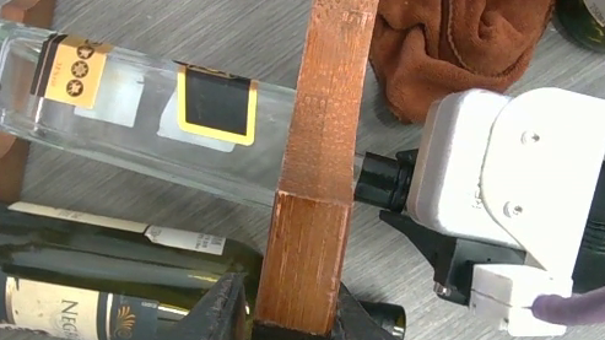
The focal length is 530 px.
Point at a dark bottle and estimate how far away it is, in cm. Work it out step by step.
Location: (68, 274)
Endpoints: (60, 337), (81, 213)
Span in pixels = sqrt((81 - 60)^2 + (337 - 213)^2) = 126 px
Actual span ≈ 7.0 cm
Distance from the camera = focal length * actual span / span in pixels = 530 * 7.0 / 126 = 29.4 cm
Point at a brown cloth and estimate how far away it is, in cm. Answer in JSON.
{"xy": [465, 10], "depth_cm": 32.9}
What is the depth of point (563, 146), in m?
0.14
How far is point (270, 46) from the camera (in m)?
0.36
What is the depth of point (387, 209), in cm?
29.9
